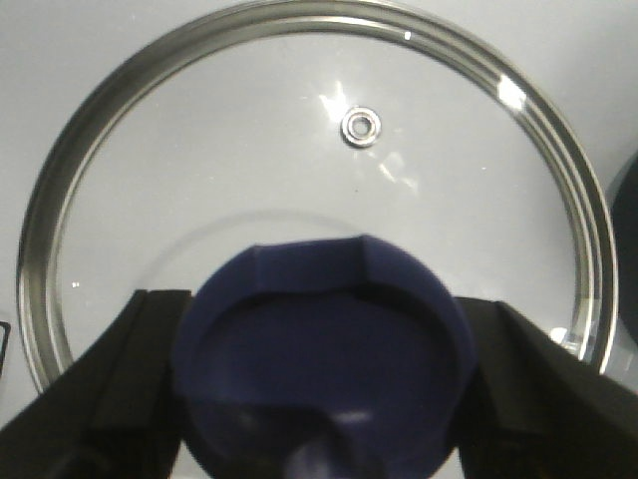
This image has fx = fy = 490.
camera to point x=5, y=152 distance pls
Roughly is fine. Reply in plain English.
It's 25 cm away.

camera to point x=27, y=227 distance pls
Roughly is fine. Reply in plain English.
It's 16 cm away.

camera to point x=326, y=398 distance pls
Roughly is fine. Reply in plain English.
It's 8 cm away.

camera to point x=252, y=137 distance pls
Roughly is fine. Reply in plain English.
It's 26 cm away.

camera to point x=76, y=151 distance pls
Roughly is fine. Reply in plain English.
It's 16 cm away.

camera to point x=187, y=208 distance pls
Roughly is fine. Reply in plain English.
It's 26 cm away.

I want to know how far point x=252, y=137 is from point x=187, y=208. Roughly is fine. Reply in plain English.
Roughly 5 cm.

